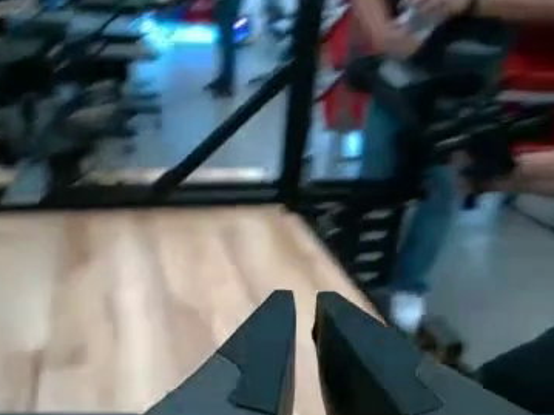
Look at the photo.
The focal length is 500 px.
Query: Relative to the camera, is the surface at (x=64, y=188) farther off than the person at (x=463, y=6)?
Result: nope
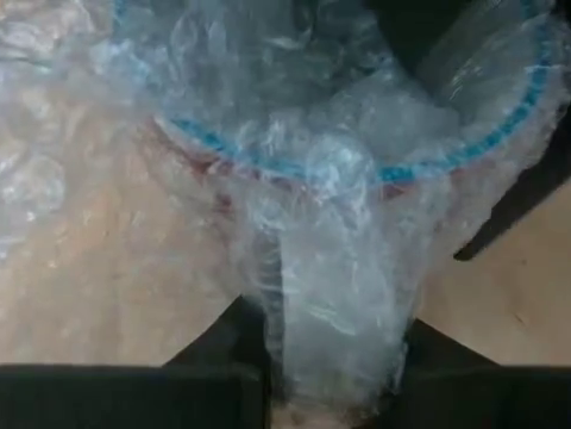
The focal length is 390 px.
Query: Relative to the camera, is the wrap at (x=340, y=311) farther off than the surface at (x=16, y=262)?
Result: nope
